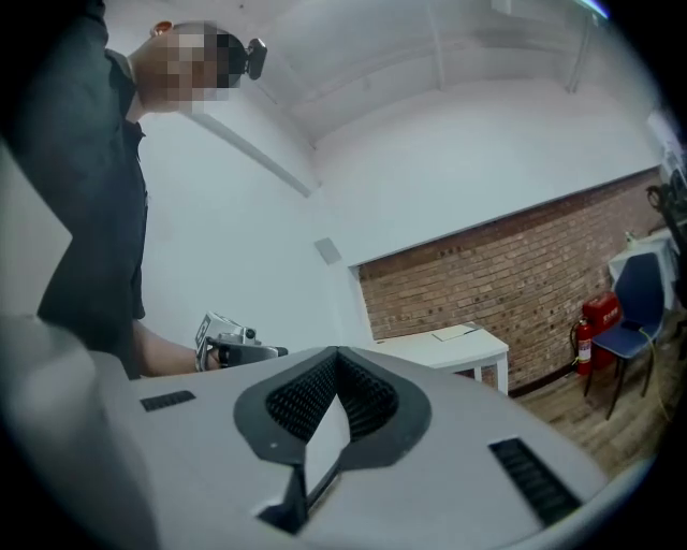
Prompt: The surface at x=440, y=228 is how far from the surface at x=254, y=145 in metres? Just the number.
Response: 1.451

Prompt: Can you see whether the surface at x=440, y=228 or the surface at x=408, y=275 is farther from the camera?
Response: surface at x=408, y=275

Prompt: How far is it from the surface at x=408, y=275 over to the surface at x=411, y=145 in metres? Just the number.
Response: 1.226

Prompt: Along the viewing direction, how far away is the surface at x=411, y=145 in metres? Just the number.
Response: 1.240

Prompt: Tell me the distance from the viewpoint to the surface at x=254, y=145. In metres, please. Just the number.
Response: 0.881

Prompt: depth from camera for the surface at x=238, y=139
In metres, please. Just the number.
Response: 0.777

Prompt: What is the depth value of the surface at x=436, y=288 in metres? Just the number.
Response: 1.162

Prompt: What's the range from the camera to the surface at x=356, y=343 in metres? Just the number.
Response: 1.169

